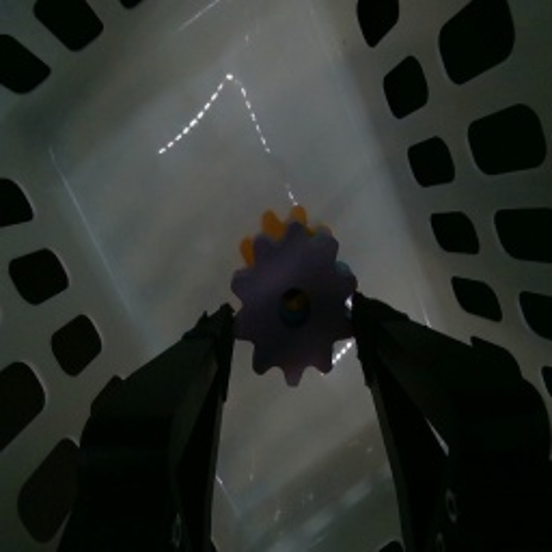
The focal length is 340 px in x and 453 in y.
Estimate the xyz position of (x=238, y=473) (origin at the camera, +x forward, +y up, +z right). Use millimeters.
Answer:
(202, -88, -22)

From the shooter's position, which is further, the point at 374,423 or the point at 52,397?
the point at 374,423

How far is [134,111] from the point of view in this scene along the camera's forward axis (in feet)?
0.557

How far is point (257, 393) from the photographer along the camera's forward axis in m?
0.196

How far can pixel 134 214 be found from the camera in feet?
0.587

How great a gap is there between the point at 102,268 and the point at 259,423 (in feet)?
0.356

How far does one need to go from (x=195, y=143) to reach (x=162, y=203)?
0.029 meters

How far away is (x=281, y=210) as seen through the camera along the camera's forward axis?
18.2 centimetres

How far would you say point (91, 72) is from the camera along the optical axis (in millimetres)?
154

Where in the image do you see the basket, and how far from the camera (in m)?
(128, 195), 0.178 m

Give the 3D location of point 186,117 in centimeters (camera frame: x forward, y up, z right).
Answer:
(17.4, 6.2, -4.6)

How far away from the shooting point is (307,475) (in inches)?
8.01

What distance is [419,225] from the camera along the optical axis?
172 mm

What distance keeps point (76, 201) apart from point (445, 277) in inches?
7.53

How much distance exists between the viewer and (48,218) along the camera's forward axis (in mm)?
157

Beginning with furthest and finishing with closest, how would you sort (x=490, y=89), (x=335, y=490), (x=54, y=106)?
1. (x=335, y=490)
2. (x=54, y=106)
3. (x=490, y=89)

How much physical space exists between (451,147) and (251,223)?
0.098 metres

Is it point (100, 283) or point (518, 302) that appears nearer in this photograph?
point (518, 302)
